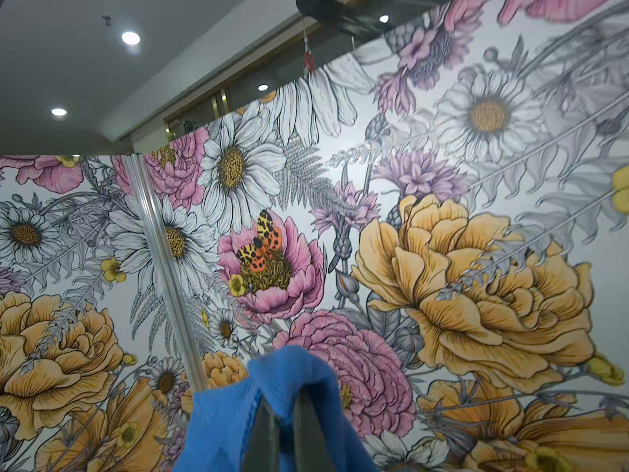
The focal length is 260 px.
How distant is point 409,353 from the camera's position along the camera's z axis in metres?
0.527

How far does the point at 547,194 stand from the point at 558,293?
0.134 metres

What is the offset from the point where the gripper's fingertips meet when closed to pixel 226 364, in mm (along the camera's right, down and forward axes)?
(-264, 320, 687)

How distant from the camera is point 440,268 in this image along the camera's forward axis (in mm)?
473

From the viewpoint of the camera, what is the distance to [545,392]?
445mm

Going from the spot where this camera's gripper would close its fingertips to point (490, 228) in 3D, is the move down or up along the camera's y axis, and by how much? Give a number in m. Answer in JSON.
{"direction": "up", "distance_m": 0.063}

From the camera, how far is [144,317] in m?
0.706

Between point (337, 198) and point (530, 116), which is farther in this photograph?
point (337, 198)

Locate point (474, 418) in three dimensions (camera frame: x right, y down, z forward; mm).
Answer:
(285, 309, 497)

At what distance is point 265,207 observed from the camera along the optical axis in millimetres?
601

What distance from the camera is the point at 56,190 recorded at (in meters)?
0.558

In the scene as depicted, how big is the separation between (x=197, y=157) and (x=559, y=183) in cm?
68.4

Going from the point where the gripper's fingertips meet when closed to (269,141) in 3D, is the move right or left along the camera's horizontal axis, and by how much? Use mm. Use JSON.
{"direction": "left", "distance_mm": 87}

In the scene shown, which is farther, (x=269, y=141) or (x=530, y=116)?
(x=269, y=141)

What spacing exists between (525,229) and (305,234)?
35.7 centimetres

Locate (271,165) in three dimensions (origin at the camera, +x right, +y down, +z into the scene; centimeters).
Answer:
(-9.8, -14.1, 57.1)

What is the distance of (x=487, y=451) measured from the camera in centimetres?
49.9

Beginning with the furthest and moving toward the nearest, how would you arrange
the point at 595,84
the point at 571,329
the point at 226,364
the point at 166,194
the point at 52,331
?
the point at 226,364
the point at 166,194
the point at 52,331
the point at 571,329
the point at 595,84

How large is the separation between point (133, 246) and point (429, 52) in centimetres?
78.9

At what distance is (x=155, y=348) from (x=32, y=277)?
34.5 centimetres

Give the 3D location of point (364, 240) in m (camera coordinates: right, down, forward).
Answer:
(0.092, 0.010, 0.521)

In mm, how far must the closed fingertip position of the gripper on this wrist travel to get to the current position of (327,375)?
19

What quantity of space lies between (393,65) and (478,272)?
0.334 metres

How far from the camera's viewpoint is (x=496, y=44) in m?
0.389

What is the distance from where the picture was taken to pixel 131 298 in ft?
2.226

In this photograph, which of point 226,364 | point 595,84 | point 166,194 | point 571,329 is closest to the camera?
point 595,84
